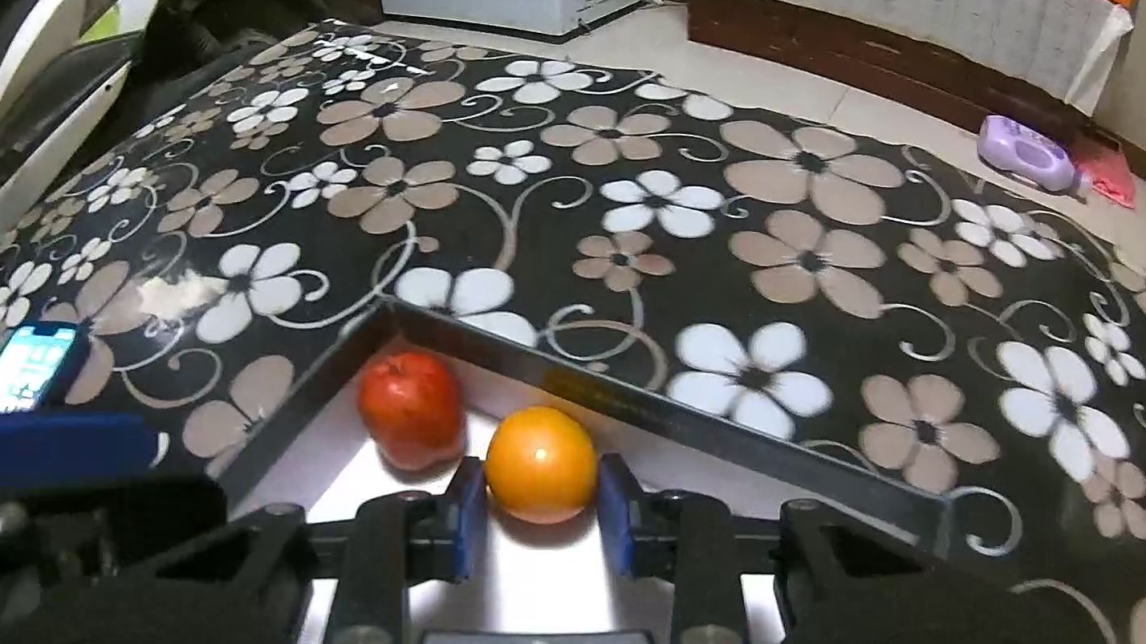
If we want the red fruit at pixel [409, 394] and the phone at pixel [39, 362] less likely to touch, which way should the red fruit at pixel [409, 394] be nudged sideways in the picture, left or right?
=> right
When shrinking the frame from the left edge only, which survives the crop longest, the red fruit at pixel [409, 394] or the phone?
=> the red fruit
